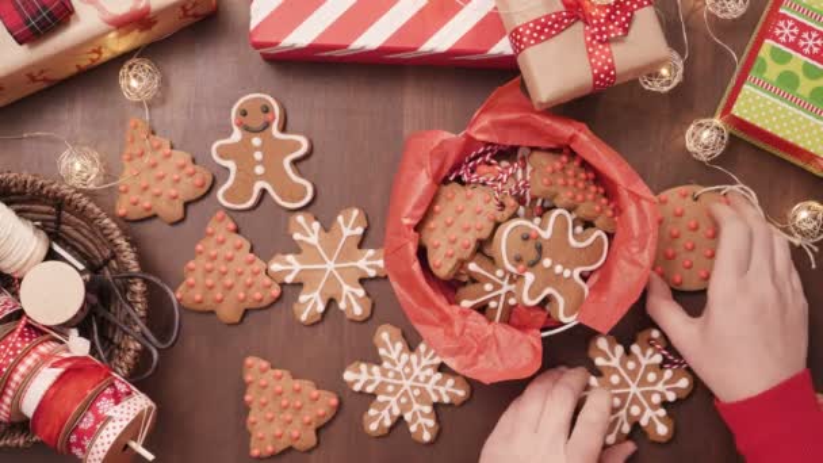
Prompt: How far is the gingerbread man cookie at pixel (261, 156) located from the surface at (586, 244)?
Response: Around 25 centimeters.

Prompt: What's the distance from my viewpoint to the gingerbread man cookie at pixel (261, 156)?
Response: That's 76 centimeters.

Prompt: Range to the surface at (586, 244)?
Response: That's 70 centimeters.

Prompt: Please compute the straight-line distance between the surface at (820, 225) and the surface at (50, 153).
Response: Close to 59 centimeters.

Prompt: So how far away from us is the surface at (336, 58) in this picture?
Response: Roughly 76 centimeters.

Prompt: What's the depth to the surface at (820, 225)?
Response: It's roughly 75 centimeters from the lens.

